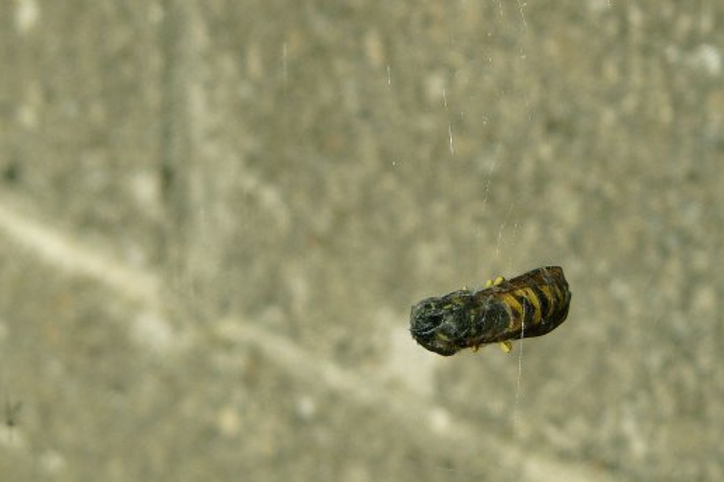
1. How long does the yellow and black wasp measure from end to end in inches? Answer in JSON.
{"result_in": 0.6}
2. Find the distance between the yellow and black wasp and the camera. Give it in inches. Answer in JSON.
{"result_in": 6.7}
